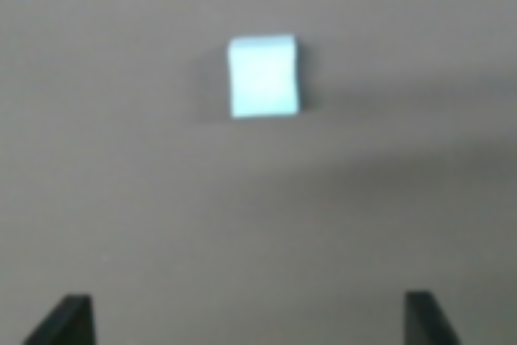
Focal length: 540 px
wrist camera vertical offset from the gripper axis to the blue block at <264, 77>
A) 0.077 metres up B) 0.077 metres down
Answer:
A) 0.077 metres up
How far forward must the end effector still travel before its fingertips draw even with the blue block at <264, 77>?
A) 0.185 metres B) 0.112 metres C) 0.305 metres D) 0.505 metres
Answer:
C) 0.305 metres
